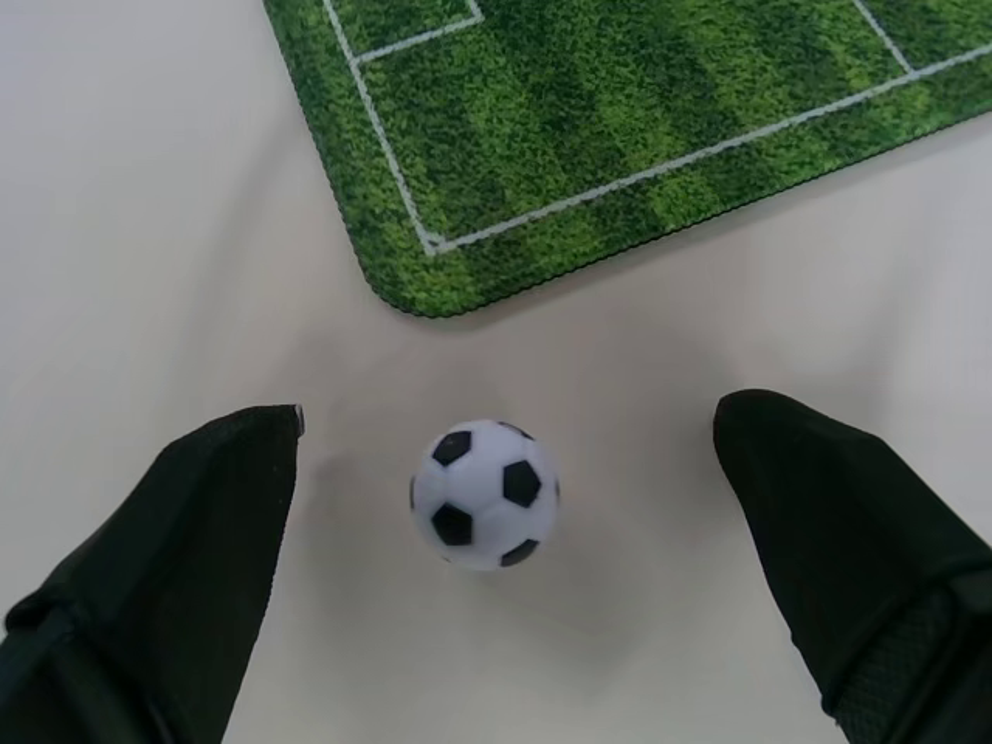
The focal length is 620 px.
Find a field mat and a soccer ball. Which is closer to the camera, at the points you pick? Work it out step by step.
Field mat: at (620, 109), depth: about 12.2 cm
Soccer ball: at (484, 493), depth: about 8.8 cm
Comparison: 8.8 < 12.2
Closer to the camera: soccer ball
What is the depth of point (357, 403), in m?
0.114
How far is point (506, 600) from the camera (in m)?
0.100
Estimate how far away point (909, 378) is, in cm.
11.0
